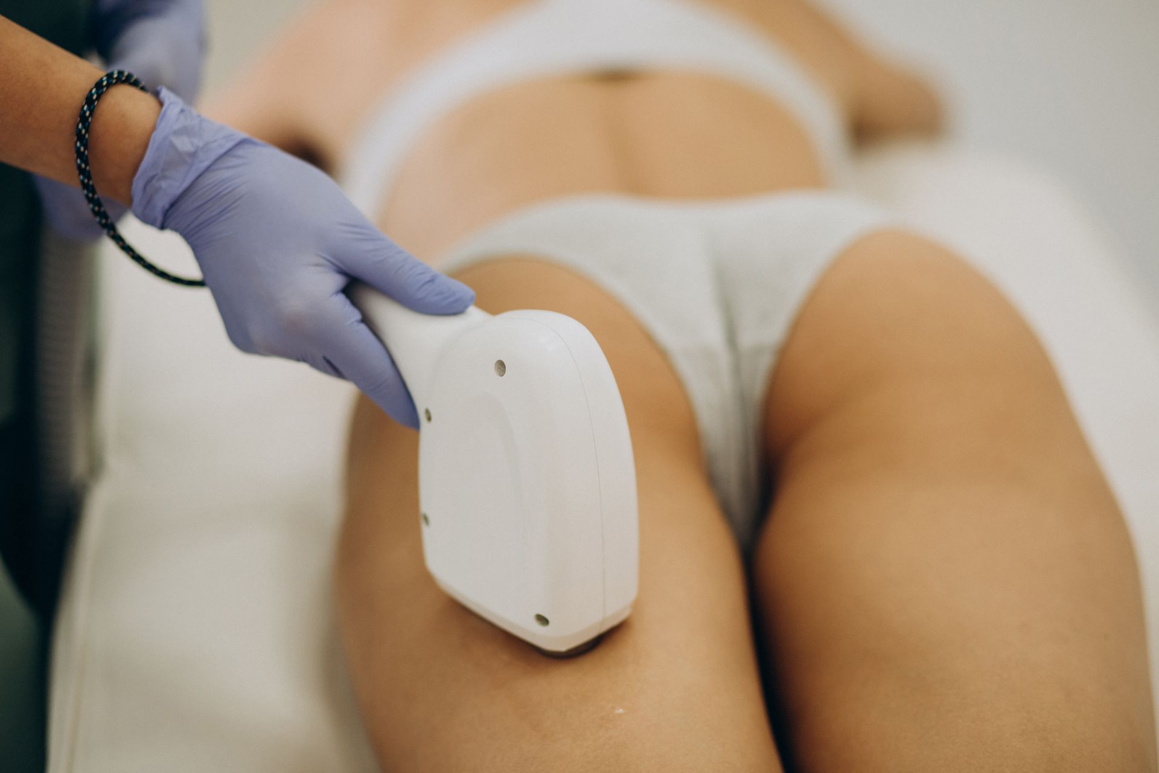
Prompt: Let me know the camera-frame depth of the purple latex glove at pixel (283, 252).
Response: The camera is 22.1 inches from the purple latex glove at pixel (283, 252).

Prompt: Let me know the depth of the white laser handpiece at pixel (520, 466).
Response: The camera is 20.2 inches from the white laser handpiece at pixel (520, 466).

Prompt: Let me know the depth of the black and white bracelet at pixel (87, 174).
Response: The camera is 22.0 inches from the black and white bracelet at pixel (87, 174).

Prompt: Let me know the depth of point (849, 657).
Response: The camera is 22.2 inches from point (849, 657).

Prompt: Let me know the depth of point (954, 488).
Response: The camera is 23.7 inches from point (954, 488).

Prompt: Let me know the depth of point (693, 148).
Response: The camera is 31.7 inches from point (693, 148).

